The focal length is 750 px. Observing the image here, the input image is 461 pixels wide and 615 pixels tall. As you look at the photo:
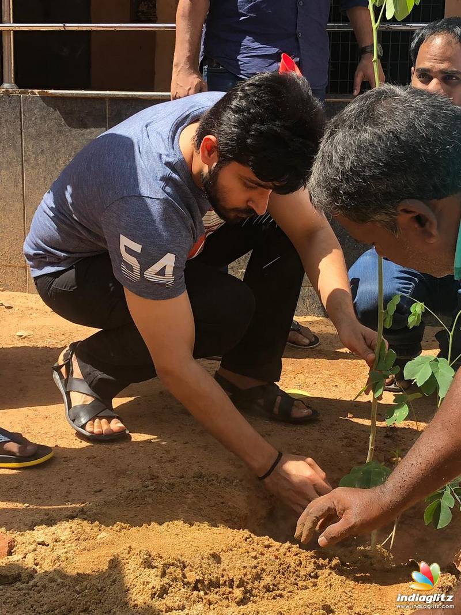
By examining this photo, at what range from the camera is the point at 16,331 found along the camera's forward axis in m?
4.08

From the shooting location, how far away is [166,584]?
79.7 inches

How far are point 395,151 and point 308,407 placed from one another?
67.8 inches

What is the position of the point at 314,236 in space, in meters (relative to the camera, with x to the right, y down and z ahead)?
(0.32, -0.26, 2.81)

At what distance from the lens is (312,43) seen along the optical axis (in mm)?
3514

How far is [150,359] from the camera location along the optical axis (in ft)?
9.18

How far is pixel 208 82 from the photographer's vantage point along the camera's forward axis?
3.54 m

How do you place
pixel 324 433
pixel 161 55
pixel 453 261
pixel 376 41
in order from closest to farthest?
1. pixel 453 261
2. pixel 376 41
3. pixel 324 433
4. pixel 161 55

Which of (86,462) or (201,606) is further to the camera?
(86,462)

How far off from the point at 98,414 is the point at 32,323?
155 centimetres

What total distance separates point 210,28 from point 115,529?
7.58ft

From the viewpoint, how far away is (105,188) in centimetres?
243

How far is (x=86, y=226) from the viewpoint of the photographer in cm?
261

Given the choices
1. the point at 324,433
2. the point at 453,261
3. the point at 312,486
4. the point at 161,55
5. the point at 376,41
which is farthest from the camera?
the point at 161,55

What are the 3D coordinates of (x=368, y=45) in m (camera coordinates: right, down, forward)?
(0.69, -1.30, 3.74)

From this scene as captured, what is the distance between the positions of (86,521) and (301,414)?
1059 mm

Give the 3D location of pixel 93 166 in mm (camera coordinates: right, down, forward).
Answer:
(-462, -477, 2545)

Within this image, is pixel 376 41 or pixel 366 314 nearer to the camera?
pixel 376 41

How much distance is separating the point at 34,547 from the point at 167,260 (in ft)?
3.00

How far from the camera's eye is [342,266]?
2764 mm

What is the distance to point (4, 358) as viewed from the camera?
3676mm

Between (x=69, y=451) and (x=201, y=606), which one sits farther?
(x=69, y=451)

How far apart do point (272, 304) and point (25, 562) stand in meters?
1.40
